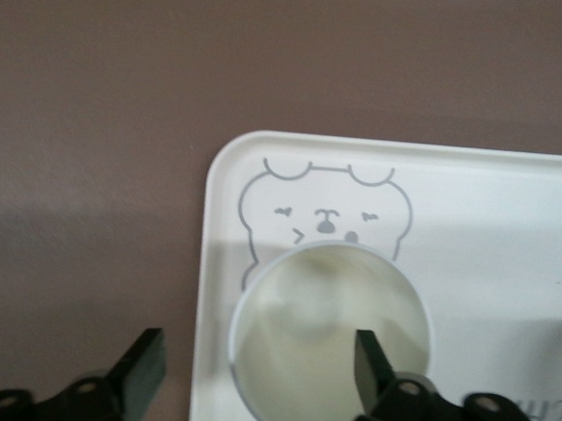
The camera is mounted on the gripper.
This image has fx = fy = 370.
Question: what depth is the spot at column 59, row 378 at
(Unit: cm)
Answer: Estimated at 20.9 centimeters.

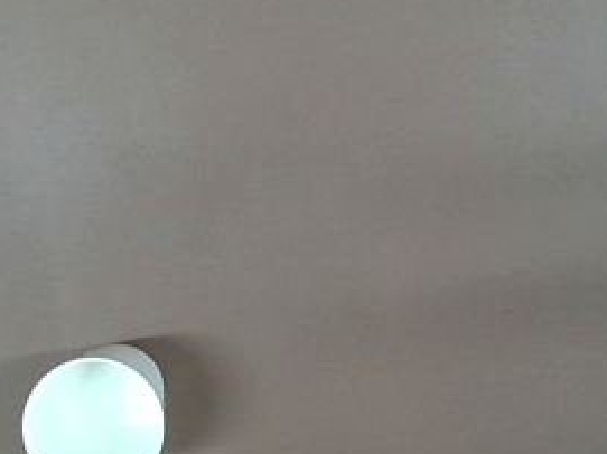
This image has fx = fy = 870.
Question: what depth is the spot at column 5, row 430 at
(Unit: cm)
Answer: Estimated at 54.4 centimeters.

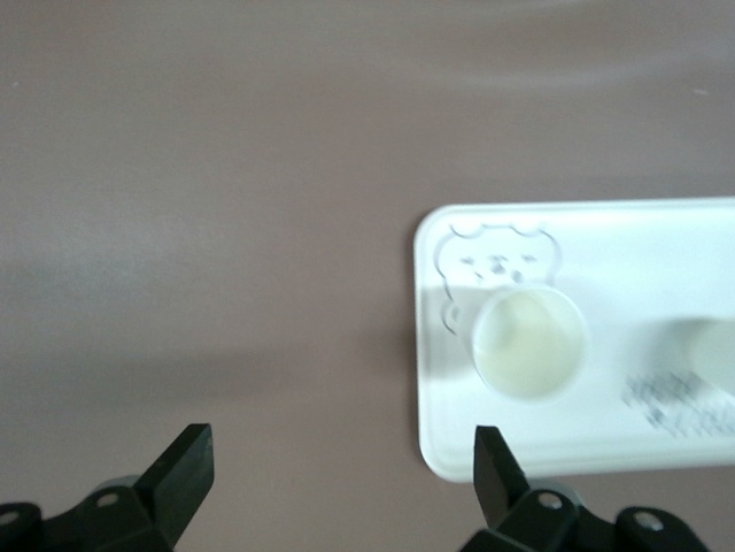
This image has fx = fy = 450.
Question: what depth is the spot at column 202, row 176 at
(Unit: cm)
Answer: Estimated at 34.2 centimeters.

